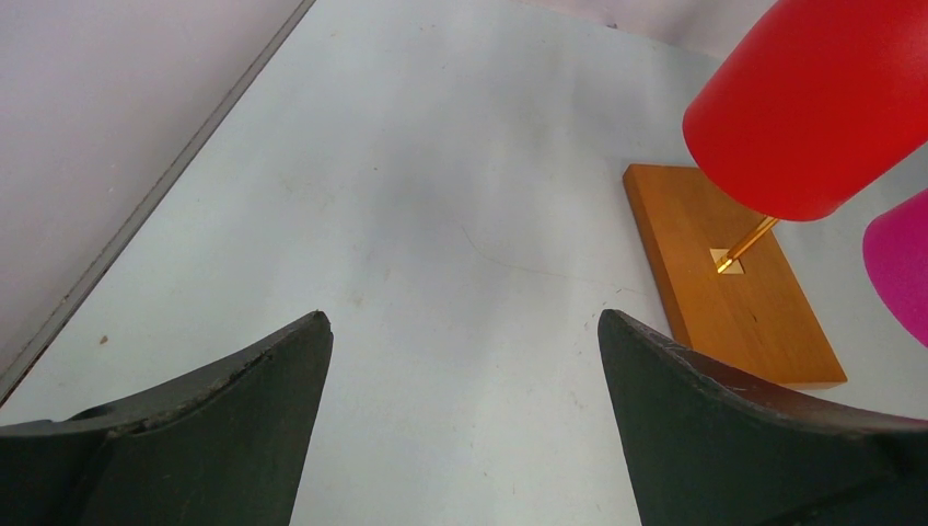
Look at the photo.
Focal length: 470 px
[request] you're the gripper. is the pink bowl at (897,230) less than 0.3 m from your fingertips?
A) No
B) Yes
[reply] B
